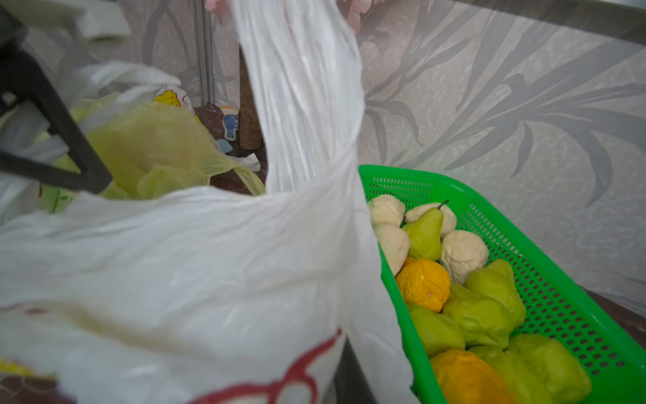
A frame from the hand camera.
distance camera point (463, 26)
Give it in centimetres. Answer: 39.9 centimetres
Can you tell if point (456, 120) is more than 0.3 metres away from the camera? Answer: Yes
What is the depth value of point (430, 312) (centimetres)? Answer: 25.8 centimetres
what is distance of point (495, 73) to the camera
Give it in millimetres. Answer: 405 millimetres
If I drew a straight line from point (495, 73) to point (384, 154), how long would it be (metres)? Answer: 0.242 metres
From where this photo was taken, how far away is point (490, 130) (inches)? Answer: 17.4 inches
